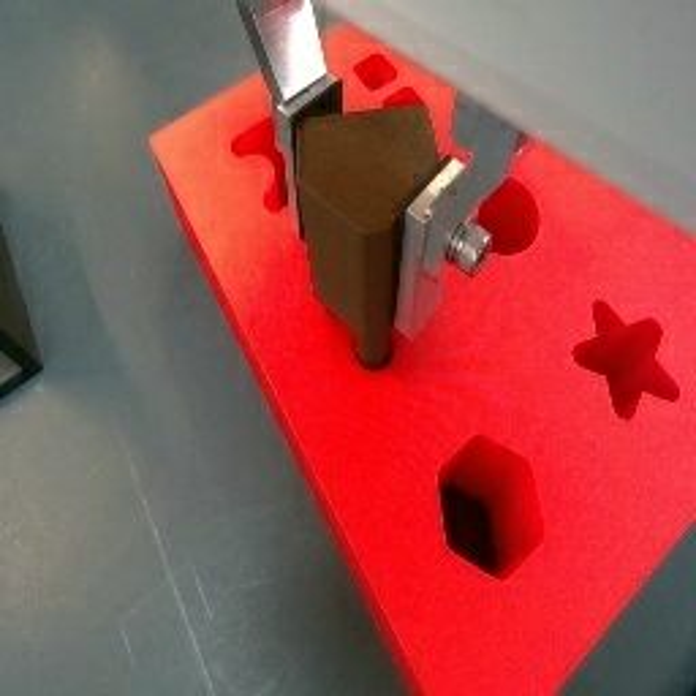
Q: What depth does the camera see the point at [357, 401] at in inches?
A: 5.9
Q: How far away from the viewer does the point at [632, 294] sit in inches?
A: 6.4
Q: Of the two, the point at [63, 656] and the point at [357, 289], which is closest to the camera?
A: point at [357, 289]
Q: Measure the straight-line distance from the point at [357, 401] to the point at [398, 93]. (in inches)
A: 4.9
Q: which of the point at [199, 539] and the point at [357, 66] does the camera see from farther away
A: point at [357, 66]
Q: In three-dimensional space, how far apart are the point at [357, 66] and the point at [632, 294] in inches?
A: 5.8
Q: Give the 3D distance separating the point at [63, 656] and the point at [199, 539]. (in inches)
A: 2.3
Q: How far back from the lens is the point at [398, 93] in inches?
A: 8.2
